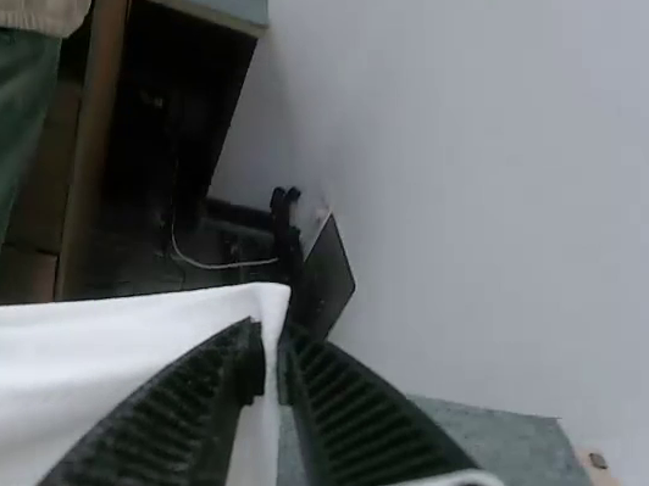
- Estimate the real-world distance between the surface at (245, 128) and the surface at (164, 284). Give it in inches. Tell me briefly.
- Roughly 18 inches.
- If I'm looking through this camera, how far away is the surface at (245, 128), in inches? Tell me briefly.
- It's roughly 55 inches from the lens.
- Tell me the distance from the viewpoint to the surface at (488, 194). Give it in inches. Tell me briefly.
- Maybe 31 inches.
